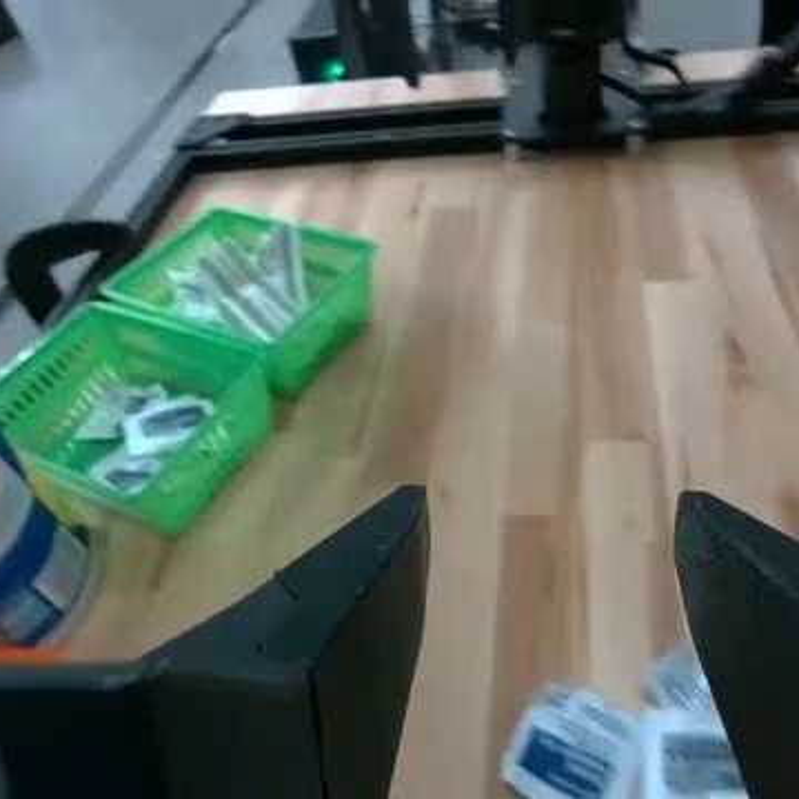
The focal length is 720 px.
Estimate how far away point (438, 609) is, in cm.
34.9
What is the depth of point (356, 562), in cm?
7.8
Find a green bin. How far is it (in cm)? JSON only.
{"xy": [109, 345], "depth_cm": 47.1}
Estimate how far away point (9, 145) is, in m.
2.962
